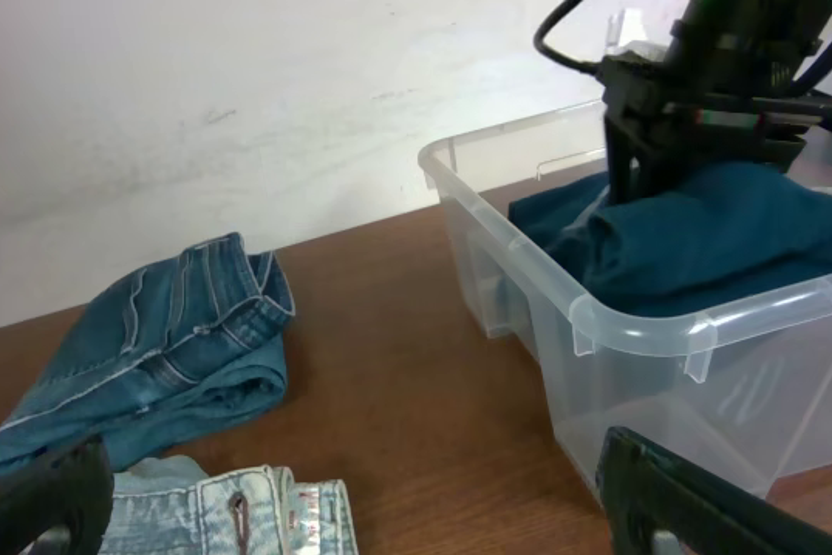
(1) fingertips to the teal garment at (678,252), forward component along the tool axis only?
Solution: 0.121 m
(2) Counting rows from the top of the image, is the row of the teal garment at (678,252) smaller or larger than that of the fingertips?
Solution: Smaller
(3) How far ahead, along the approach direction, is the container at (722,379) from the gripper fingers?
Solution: 0.078 m
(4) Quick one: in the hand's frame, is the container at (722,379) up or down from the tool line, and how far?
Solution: Down 0.042 m
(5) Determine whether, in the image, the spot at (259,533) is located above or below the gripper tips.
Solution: Below
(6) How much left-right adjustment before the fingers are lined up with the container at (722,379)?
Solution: Right 0.135 m
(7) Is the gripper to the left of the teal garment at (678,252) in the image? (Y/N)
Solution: Y
